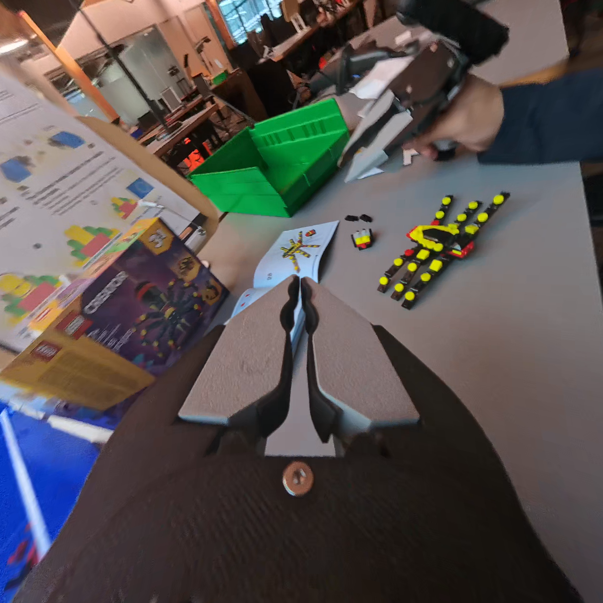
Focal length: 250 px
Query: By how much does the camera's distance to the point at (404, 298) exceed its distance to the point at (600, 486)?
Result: 120 millimetres.
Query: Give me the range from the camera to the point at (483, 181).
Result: 308 millimetres.
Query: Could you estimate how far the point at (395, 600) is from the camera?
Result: 37 millimetres.
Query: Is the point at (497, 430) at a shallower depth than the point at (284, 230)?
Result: Yes.
